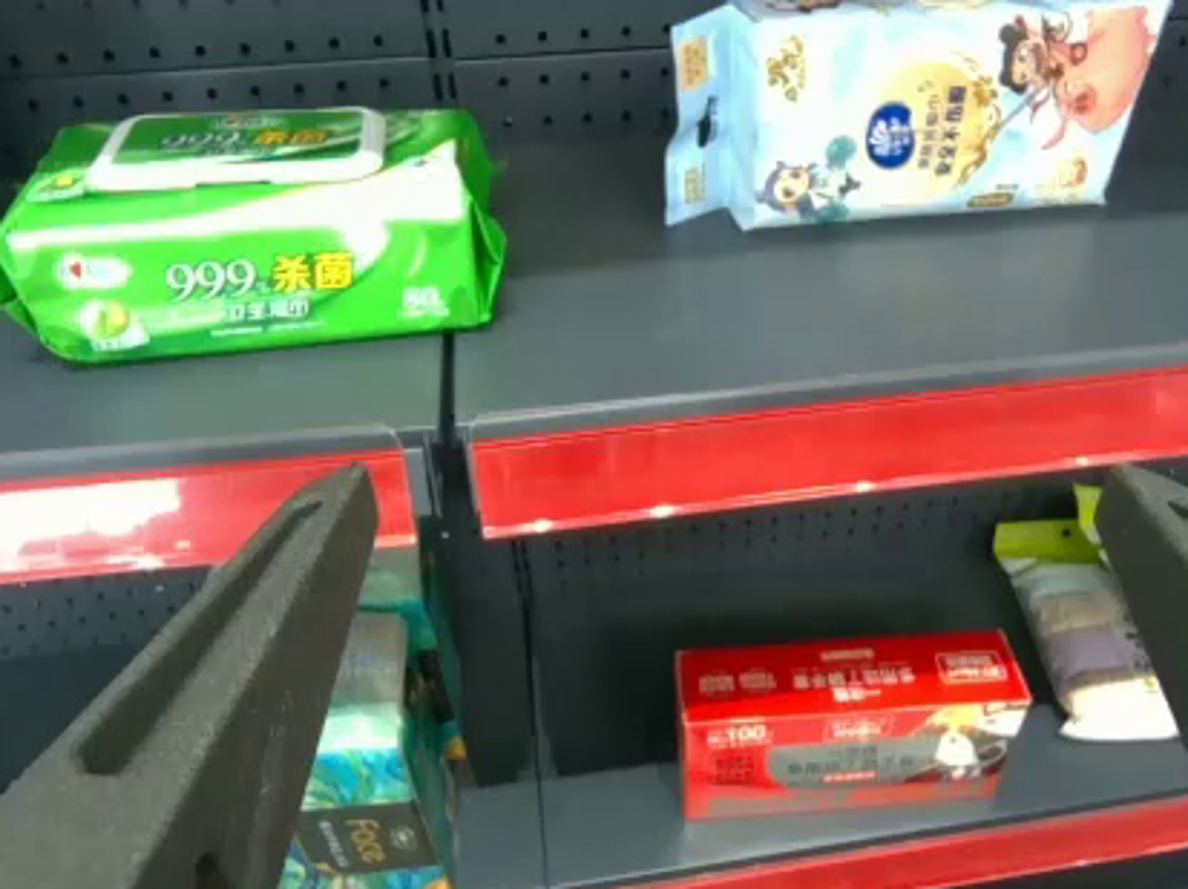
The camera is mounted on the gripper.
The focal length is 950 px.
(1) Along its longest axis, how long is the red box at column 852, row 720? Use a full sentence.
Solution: The span of the red box at column 852, row 720 along its longest direction is 23.6 centimetres.
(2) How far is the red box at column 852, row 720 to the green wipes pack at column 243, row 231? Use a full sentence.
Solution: Taking depth into account, the red box at column 852, row 720 and the green wipes pack at column 243, row 231 are 46.2 centimetres apart.
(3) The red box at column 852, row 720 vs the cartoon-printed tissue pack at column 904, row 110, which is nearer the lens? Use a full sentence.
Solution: Of the red box at column 852, row 720 and the cartoon-printed tissue pack at column 904, row 110, the camera is closer to the cartoon-printed tissue pack.
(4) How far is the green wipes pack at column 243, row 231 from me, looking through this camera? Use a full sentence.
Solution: In this image, the depth of the green wipes pack at column 243, row 231 is roughly 38.7 centimetres.
